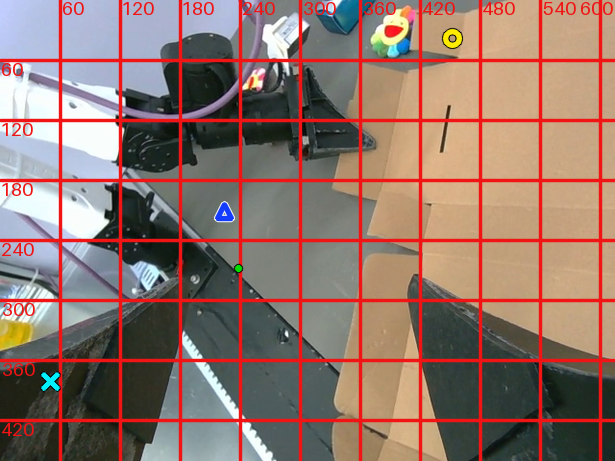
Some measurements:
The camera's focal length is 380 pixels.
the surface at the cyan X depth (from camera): 6.8 cm
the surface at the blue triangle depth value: 59.2 cm
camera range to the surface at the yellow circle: 42.8 cm
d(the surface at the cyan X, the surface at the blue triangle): 53.4 cm
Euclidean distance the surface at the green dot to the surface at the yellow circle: 39.4 cm
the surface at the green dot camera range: 53.4 cm
